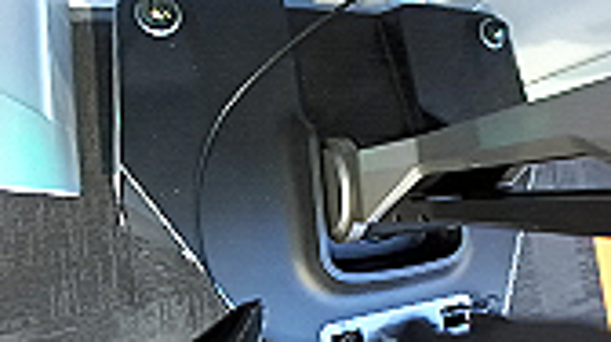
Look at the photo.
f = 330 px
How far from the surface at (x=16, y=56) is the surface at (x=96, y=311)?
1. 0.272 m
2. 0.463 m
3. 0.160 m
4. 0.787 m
2. 0.463 m
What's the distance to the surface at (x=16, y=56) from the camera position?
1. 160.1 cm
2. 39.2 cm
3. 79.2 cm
2. 39.2 cm
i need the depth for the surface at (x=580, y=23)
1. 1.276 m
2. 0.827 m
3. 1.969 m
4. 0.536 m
4. 0.536 m
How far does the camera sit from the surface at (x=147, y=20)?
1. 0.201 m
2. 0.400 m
2. 0.400 m
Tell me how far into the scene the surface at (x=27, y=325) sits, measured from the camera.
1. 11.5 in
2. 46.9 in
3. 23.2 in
3. 23.2 in
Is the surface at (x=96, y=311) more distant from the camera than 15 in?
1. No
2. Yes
2. Yes
